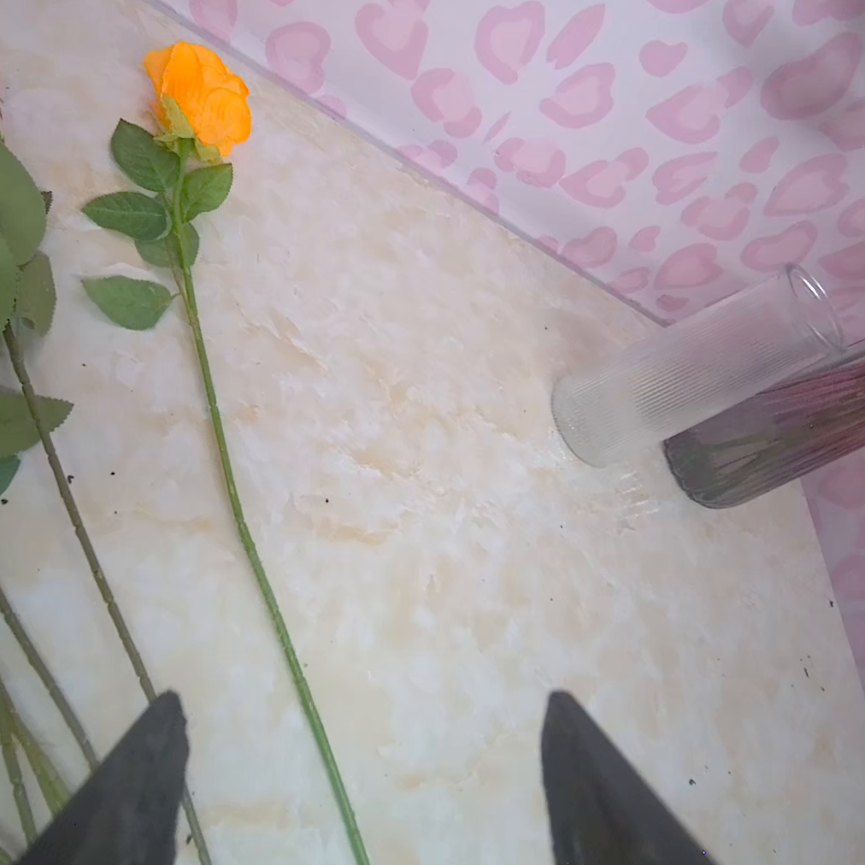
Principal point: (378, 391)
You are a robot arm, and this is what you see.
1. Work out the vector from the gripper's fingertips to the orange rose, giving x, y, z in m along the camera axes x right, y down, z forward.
(-0.104, -0.231, 0.288)
